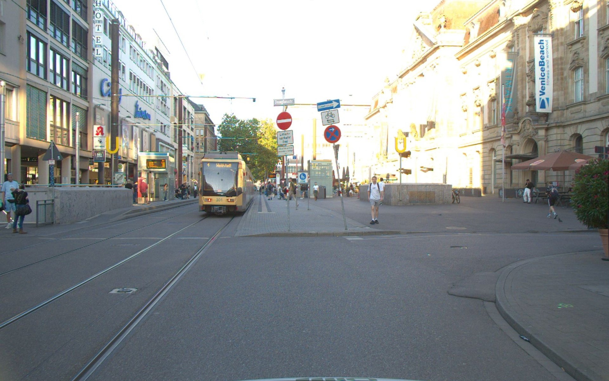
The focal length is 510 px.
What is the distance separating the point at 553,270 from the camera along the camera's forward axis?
356 inches

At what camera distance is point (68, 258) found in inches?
444

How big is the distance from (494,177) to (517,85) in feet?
34.8

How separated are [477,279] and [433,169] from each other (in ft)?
198

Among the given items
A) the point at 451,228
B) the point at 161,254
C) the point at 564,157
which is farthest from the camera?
the point at 564,157

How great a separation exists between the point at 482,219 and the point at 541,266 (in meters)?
13.7

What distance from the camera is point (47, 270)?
31.5 feet

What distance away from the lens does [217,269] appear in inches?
385

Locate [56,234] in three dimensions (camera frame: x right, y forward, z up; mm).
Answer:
(-8185, 16562, -1453)

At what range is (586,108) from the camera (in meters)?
38.8

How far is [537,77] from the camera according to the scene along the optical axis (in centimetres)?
4206

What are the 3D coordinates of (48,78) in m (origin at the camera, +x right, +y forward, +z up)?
(-18.94, 37.12, 7.51)

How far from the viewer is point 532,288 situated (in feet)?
25.0

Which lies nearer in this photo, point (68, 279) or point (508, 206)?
point (68, 279)

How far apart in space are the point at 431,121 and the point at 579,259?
190 ft

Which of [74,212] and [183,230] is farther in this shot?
[74,212]

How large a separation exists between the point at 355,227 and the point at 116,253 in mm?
9133

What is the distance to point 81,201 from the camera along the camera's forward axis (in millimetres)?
22981

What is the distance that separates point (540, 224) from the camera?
21.0m

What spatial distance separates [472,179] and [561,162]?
2622cm

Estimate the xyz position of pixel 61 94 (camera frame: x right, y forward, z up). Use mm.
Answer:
(-19103, 39356, 6769)

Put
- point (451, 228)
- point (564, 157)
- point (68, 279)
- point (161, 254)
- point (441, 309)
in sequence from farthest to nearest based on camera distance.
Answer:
point (564, 157)
point (451, 228)
point (161, 254)
point (68, 279)
point (441, 309)

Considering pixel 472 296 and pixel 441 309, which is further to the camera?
pixel 472 296
